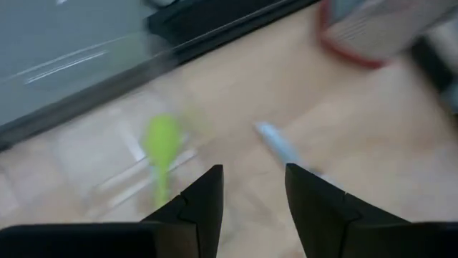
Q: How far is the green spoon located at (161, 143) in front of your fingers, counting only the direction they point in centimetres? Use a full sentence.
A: For the fingertips to be even with the green spoon located at (161, 143), the arm must advance 17.8 cm.
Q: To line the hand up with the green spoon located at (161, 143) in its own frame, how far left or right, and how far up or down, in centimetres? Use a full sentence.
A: In the gripper's own frame, pointing the fingers straight at the green spoon located at (161, 143) calls for a shift of 10.0 cm left and 6.1 cm down.
